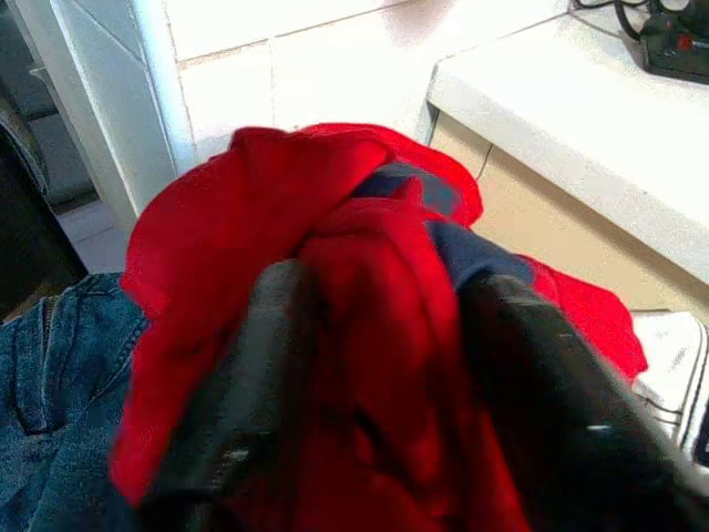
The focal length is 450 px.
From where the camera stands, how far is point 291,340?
7.2 centimetres

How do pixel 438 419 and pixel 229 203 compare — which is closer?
pixel 438 419

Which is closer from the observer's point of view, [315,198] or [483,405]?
[483,405]

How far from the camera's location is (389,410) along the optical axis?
0.085 meters

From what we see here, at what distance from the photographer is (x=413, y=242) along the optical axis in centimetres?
9.1

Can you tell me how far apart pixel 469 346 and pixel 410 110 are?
0.996 feet

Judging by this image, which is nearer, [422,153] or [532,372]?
[532,372]

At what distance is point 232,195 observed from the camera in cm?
12.6

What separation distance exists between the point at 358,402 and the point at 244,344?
30mm

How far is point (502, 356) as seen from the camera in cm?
7.4

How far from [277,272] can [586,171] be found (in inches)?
11.90

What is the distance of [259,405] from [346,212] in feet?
0.185

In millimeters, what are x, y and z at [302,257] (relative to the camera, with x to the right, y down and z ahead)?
(-12, -1, 102)

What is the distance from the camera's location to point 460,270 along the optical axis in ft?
0.311

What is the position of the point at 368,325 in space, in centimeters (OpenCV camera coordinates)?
(0.3, 1.3, 8.8)

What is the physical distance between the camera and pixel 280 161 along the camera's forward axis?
131 mm

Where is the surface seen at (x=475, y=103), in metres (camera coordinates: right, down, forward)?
(0.099, -0.128, 0.366)

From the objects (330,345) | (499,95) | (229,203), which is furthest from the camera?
(499,95)

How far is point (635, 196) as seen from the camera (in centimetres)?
30.5

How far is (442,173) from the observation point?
0.152 metres

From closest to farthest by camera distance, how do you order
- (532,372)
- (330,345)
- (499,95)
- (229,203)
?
(532,372) → (330,345) → (229,203) → (499,95)

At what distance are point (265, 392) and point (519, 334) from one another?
0.040 meters

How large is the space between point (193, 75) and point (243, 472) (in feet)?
0.631
